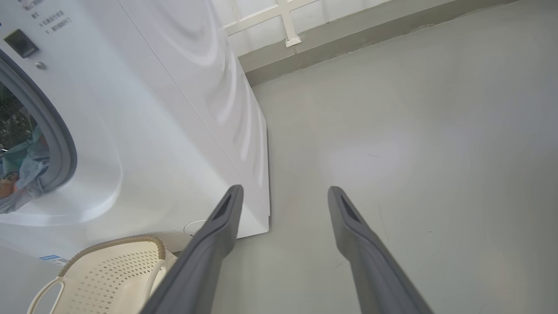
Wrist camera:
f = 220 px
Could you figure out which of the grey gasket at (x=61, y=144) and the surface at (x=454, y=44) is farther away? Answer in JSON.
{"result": "surface at (x=454, y=44)"}
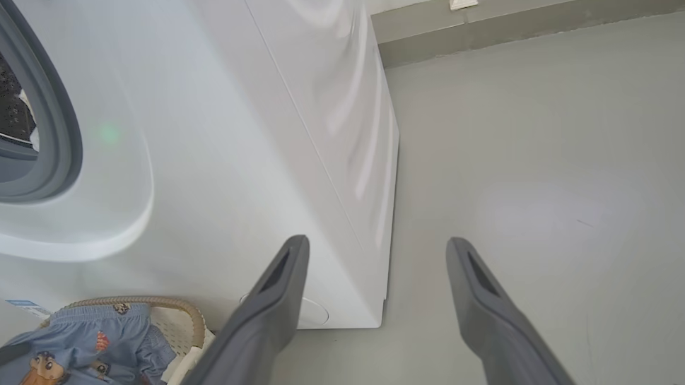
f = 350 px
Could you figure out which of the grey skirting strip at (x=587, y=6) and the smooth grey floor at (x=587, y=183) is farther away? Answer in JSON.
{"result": "grey skirting strip"}
